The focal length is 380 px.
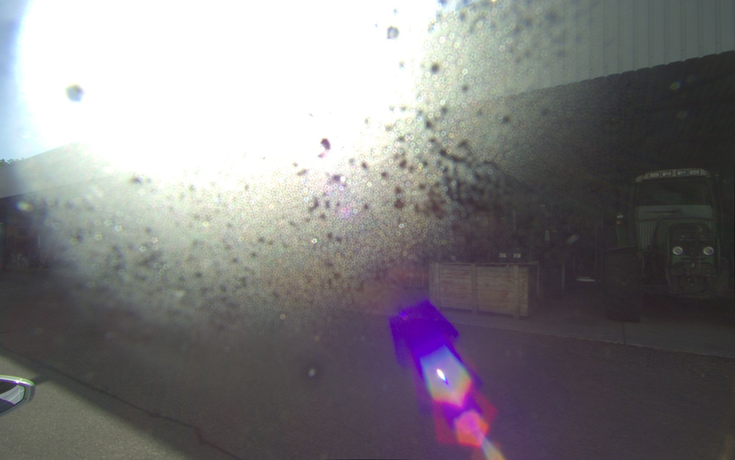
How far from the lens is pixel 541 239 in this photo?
10783 mm

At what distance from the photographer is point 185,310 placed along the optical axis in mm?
8027

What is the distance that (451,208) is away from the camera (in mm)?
20466

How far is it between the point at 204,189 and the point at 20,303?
16.2 feet

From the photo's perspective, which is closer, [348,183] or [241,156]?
[241,156]

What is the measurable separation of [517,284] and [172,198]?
11.3 m

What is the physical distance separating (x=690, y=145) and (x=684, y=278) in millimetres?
8574

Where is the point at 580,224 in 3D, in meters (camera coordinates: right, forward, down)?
(10.38, 18.37, -0.61)

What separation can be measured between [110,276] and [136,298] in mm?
5793

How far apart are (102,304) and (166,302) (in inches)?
52.5

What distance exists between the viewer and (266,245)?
35.9 ft

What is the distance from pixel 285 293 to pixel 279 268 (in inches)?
60.2

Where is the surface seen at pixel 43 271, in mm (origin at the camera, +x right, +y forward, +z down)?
(-15343, 17746, 1560)

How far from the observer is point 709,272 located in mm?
6205

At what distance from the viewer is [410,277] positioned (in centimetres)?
1198

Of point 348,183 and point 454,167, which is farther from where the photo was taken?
point 348,183

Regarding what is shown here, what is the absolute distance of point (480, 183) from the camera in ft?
59.4

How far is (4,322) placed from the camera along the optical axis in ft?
21.9

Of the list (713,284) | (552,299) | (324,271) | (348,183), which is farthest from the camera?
(348,183)

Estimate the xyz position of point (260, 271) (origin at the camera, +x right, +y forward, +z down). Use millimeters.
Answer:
(-2788, 9738, 867)

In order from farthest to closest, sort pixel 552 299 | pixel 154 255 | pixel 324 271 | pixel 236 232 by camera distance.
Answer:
1. pixel 154 255
2. pixel 324 271
3. pixel 236 232
4. pixel 552 299

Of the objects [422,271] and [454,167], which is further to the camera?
[454,167]

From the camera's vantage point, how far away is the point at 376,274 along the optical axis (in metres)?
14.6
